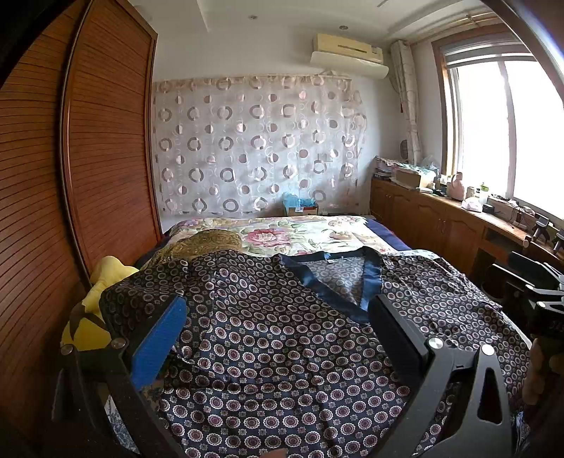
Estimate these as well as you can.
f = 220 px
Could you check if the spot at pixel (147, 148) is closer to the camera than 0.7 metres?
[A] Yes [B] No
B
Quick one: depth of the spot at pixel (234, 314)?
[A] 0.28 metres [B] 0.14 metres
A
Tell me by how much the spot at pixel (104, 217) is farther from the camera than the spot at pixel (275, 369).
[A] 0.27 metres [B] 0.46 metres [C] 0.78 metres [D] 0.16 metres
B
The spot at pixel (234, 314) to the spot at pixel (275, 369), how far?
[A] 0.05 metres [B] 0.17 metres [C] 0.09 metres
C
